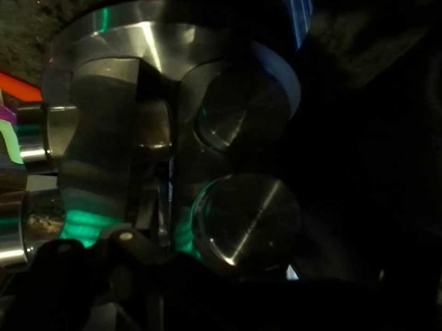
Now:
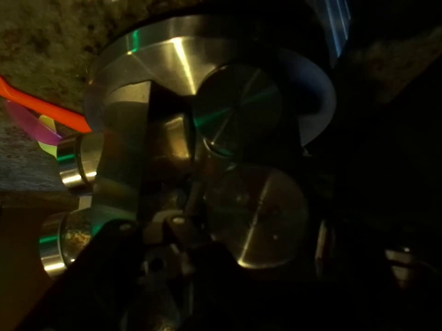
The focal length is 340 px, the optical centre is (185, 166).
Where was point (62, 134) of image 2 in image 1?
[10, 107]
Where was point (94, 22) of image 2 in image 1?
out of view
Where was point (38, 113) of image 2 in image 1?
out of view
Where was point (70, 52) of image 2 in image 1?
[24, 12]
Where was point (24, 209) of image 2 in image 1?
out of view
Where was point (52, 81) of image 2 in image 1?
[1, 45]
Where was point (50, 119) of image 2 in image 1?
out of view
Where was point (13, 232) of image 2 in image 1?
out of view
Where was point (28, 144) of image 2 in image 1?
out of view
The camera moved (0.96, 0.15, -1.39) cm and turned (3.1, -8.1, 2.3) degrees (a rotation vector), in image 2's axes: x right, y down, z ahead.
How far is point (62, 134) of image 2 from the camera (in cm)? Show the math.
Same point in image 1: (10, 107)
Lens distortion: small
With the camera's turn undone = (10, 107) rotated by (-3.1, 8.1, -2.3) degrees = (66, 134)
Parallax in x = 66 − 62 = 4 px, too small to triangulate
Estimated depth ≈ 34.0 cm
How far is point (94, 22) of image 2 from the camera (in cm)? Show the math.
Same point in image 1: out of view, so can't triangulate
Estimated depth ≈ 21.1 cm
